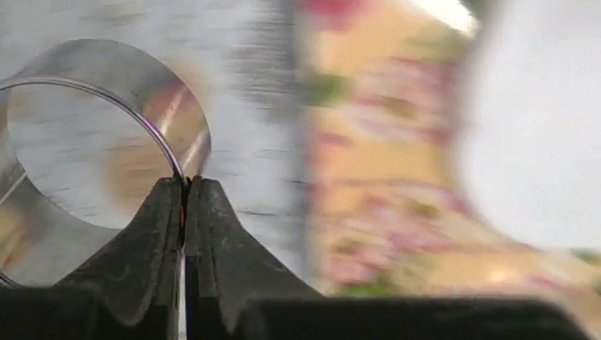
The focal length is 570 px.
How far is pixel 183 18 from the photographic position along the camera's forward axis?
0.23 m

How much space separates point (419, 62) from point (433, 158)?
43mm

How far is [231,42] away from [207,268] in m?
0.17

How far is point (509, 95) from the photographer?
0.798ft

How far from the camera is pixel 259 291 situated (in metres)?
0.08

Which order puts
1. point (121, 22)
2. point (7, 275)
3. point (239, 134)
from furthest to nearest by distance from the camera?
point (239, 134), point (121, 22), point (7, 275)

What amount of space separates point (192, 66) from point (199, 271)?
6.63 inches

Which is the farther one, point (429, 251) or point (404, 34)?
point (429, 251)

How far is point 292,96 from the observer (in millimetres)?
250

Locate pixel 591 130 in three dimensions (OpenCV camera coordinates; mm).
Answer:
(116, -17, 255)

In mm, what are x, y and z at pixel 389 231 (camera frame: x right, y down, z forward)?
(39, 27, 275)

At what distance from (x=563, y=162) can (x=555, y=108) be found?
2.5 centimetres

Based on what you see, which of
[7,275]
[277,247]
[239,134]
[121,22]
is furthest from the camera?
[277,247]

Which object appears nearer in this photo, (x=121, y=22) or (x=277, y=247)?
(x=121, y=22)

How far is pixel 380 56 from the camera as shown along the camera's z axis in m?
0.24

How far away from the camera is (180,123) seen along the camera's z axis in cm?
17.2

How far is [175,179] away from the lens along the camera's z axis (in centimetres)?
13.5

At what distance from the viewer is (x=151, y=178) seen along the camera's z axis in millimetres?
258

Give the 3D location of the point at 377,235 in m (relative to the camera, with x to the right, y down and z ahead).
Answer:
(0.034, 0.029, 0.275)

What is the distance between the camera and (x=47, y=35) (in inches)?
8.99

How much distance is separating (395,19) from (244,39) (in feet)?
0.20

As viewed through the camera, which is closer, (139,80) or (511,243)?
(139,80)

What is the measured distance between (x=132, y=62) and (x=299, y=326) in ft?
0.51
